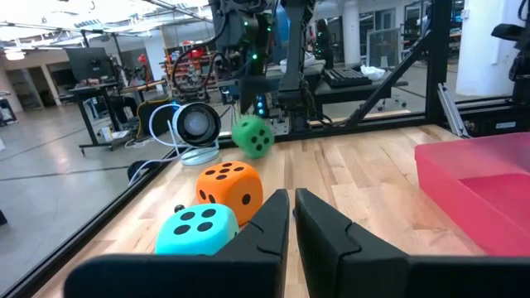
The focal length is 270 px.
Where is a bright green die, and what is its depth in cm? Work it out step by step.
Position in the image: (252, 136)
Endpoints: (238, 121), (267, 150)
Apparent size = √((267 − 238)² + (150 − 121)²) = 41 px
Physical size ≈ 10.0 cm
Distance = focal length × physical size / apparent size = 270 × 10.0 / 41 = 65.9 cm
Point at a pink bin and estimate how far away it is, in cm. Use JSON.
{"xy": [474, 175], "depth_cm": 44.2}
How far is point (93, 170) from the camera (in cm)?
328.7
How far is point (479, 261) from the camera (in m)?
0.035
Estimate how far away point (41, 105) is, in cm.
513.6
